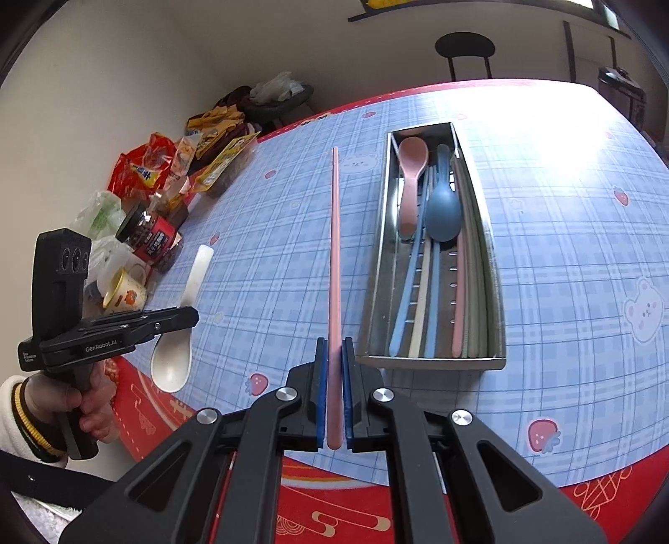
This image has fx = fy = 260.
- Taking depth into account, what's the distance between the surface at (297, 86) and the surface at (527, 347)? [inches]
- The distance of the surface at (297, 86) from the surface at (527, 347) is about 45.8 in.
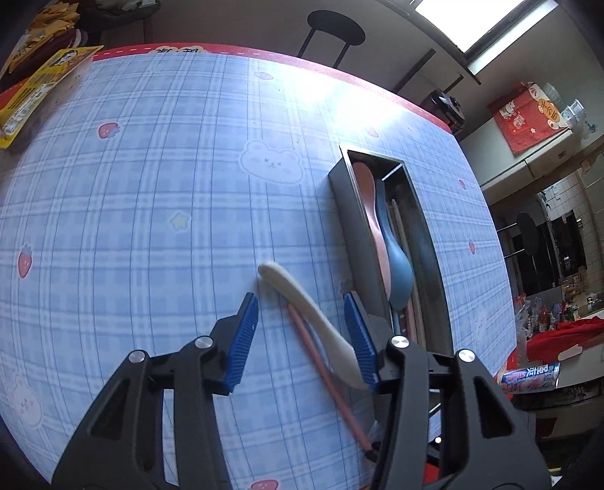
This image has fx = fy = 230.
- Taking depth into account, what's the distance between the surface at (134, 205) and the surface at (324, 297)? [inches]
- The distance of the surface at (134, 205) from the surface at (324, 297) is about 7.2 in.
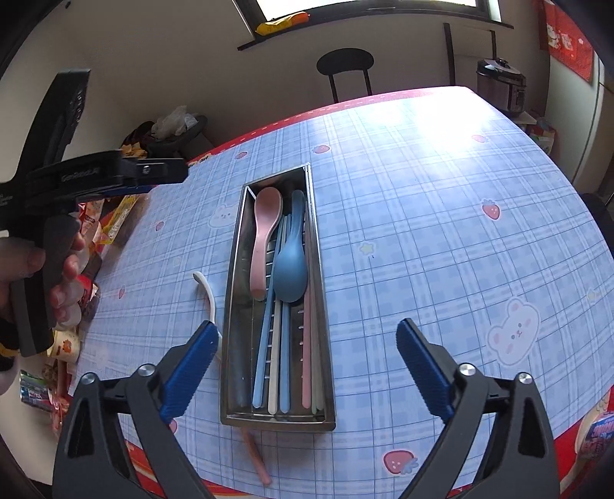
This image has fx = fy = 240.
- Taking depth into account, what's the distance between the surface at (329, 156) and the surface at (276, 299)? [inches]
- The distance of the surface at (329, 156) from the surface at (276, 299) is about 9.3 in.
